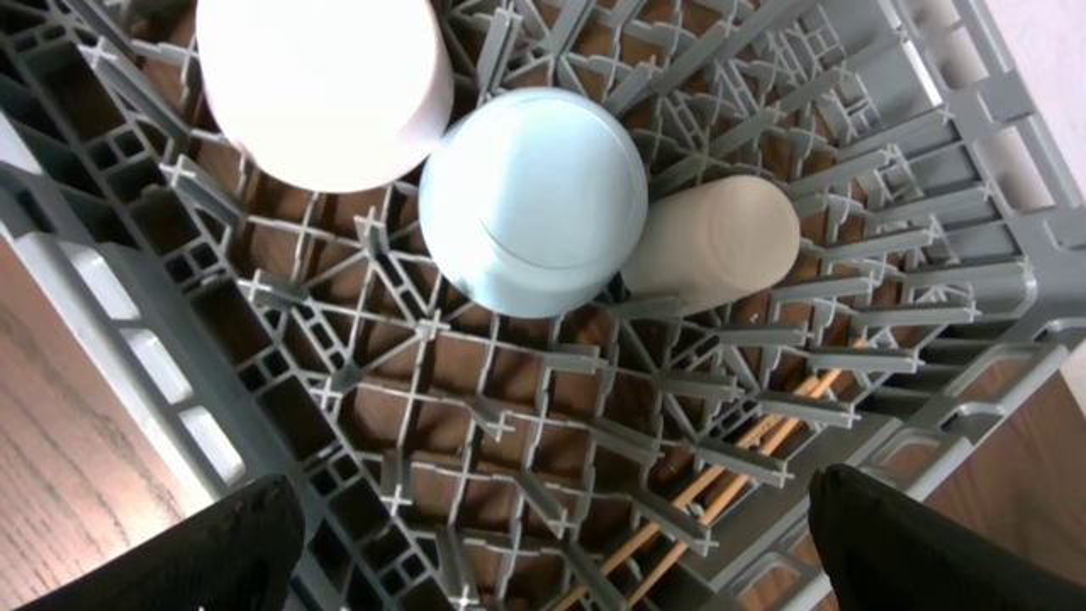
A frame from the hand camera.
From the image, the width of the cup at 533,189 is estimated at 10.2 centimetres.
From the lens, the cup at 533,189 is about 25.2 centimetres away.
